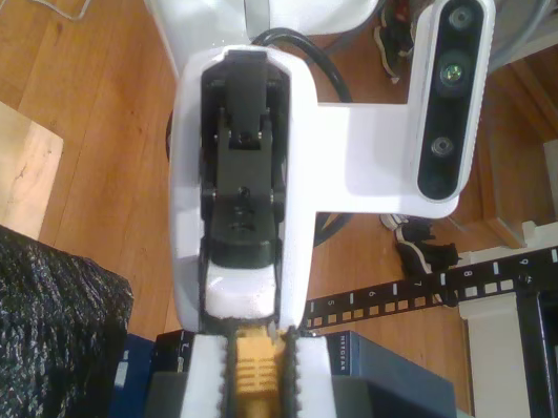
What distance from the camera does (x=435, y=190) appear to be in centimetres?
30.6

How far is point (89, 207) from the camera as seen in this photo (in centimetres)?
172.0

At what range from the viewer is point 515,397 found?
3010mm

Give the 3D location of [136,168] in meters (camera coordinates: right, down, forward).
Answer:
(-0.423, -0.120, 1.890)

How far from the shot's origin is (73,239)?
1653 millimetres

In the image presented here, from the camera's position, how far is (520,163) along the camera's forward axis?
3633mm

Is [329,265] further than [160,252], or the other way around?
[329,265]

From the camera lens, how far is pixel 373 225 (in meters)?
2.890

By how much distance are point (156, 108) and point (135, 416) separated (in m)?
1.498

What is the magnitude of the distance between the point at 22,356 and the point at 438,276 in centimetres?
35.7

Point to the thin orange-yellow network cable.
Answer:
(256, 367)

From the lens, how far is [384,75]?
11.527 ft

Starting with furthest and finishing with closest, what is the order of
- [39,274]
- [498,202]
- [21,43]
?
[498,202], [21,43], [39,274]

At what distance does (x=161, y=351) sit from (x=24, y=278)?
0.193 meters

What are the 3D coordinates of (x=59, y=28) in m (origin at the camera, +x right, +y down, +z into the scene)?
(-0.613, -0.503, 1.788)

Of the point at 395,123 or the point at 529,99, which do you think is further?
the point at 529,99

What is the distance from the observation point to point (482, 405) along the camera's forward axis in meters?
3.097

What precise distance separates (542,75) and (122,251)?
3.048 meters
